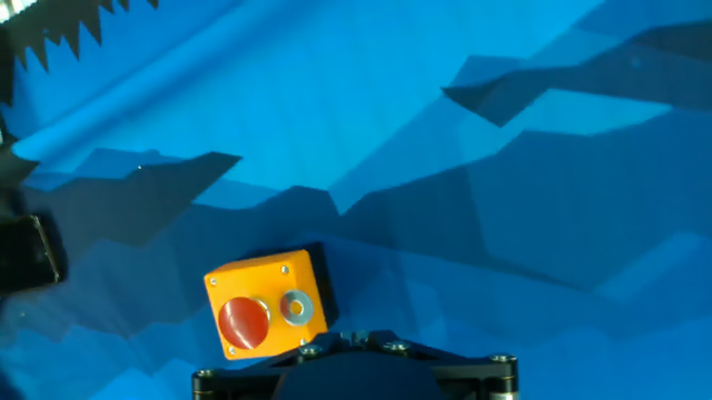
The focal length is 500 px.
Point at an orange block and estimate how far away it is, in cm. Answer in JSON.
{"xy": [263, 290], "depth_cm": 38.5}
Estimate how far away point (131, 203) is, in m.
0.49
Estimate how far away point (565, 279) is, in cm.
38.0
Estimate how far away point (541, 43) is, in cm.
35.7
